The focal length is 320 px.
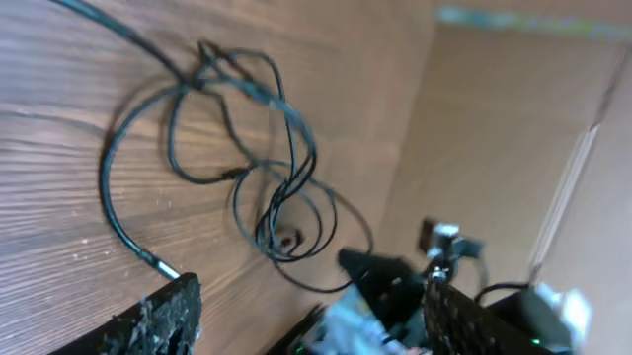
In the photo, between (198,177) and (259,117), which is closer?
(198,177)

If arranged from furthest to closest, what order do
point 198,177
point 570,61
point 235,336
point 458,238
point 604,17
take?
point 570,61 > point 604,17 > point 235,336 > point 458,238 > point 198,177

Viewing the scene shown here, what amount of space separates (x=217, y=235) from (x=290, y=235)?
16.5 cm

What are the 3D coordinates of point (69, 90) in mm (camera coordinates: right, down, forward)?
(-136, -49, 175)

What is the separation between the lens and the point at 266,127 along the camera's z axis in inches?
13.54

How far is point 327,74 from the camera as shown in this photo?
42.8 centimetres

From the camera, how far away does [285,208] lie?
437mm

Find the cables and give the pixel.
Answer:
(247, 168)

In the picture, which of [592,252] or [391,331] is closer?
[391,331]

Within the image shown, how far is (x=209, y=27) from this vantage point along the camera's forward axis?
24.3 centimetres

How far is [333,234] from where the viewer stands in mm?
647

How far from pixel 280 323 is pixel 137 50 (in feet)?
1.56

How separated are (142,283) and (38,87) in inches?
6.44

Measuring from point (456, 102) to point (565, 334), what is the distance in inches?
28.34

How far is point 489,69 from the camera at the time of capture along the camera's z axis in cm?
86.0

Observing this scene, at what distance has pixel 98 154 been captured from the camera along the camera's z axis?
0.651ft

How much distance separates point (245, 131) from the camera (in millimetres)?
316

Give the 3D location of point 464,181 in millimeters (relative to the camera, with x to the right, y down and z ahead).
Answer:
(420, 11, 911)
